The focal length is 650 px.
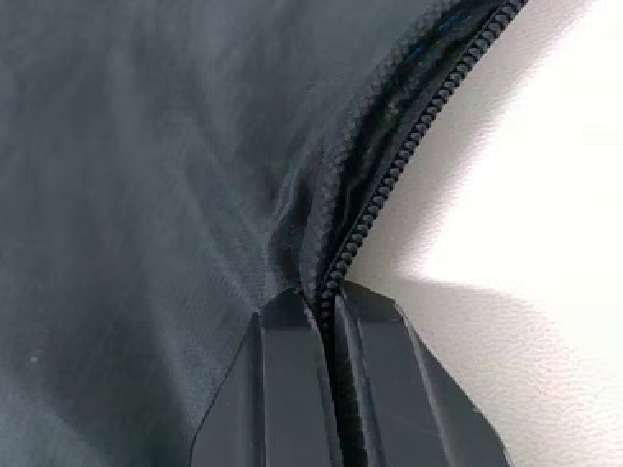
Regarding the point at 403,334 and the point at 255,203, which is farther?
the point at 255,203

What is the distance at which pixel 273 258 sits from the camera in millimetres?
96

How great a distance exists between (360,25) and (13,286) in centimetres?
7.4

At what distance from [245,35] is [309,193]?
3.5 cm

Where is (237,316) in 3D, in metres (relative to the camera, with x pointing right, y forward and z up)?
(-0.011, 0.096, -0.012)

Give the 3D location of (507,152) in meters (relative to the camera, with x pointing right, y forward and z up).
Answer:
(0.030, 0.104, 0.013)

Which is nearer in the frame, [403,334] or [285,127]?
[403,334]

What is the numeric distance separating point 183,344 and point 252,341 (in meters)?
0.027

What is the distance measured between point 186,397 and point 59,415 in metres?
0.020

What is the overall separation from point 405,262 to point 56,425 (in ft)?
0.194

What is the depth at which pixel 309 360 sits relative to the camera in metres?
0.072

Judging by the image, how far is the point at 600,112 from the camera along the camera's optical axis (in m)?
0.103

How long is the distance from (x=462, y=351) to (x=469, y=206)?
2.3 cm

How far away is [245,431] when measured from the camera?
0.209 feet

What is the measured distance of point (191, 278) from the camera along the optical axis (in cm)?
10.2

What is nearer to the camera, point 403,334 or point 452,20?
point 403,334

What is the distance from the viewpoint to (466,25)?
0.321 ft

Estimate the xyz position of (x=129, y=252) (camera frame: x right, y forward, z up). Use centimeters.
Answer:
(-3.1, 10.8, -0.3)

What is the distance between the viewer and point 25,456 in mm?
94

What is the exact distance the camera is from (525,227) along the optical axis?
0.100 meters

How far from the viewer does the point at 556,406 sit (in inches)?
3.58
